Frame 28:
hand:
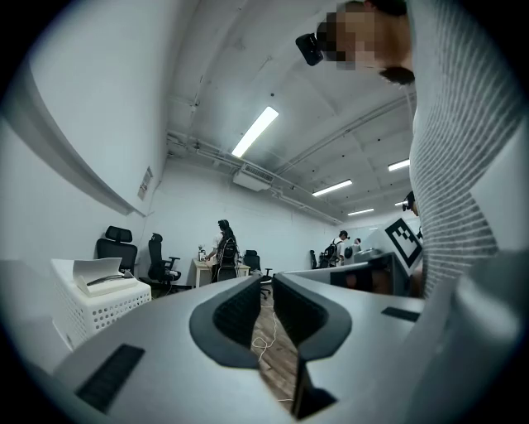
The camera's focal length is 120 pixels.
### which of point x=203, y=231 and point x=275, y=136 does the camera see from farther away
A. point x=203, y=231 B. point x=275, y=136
A. point x=203, y=231

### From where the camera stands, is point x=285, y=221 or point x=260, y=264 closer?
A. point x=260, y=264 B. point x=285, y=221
A. point x=260, y=264

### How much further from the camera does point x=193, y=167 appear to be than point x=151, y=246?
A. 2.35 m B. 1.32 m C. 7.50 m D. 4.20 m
B. 1.32 m

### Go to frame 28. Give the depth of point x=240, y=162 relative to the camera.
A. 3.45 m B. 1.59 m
A. 3.45 m

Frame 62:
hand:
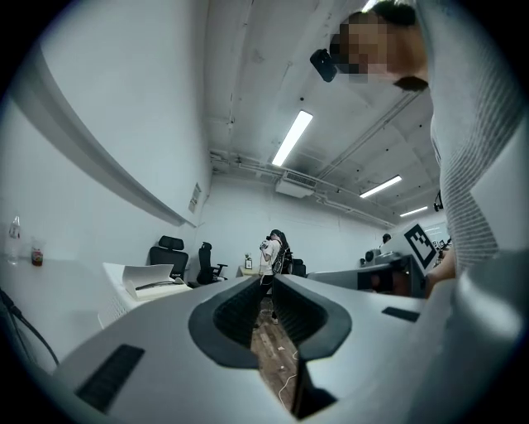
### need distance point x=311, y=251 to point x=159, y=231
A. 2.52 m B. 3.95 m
B. 3.95 m

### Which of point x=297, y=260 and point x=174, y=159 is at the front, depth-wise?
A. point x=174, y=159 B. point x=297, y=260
A. point x=174, y=159

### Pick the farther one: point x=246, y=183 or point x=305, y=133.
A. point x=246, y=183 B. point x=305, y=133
A. point x=246, y=183

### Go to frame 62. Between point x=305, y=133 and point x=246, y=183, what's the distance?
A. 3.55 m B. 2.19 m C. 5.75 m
B. 2.19 m

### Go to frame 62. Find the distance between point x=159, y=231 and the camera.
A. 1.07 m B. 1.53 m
B. 1.53 m

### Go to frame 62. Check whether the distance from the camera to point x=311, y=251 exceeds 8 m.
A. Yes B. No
B. No

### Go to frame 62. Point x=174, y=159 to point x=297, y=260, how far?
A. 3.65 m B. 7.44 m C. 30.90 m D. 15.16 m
A. 3.65 m

